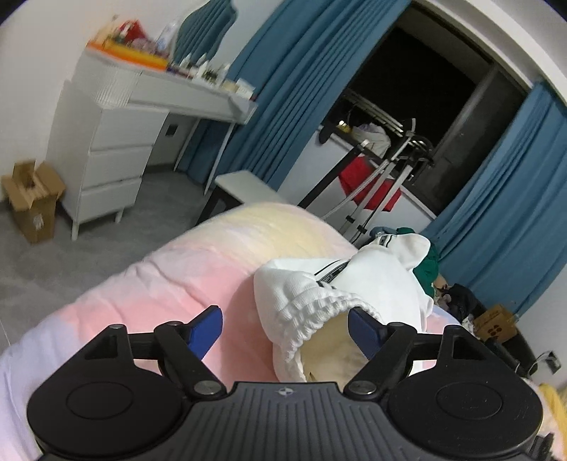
Comparing the white dressing desk @ (117, 142) with the bed @ (184, 284), the object at greater depth is the white dressing desk.
The surface at (150, 109) lies at roughly 91.7 cm from the camera.
From where the picture was taken, the surface at (469, 197) is about 153.8 cm away.
The estimated depth of the surface at (186, 28) from the camera is 122.7 cm.
The photo places the surface at (183, 106) at a depth of 109.5 cm.
The camera depth at the surface at (234, 57) is 164.1 cm.
Along the optical axis, the surface at (230, 189) is offset behind the surface at (201, 276) by 93.7 cm.
The direct distance between the bed @ (184, 284) and the white dressing desk @ (117, 142) works out to 91.9 cm.
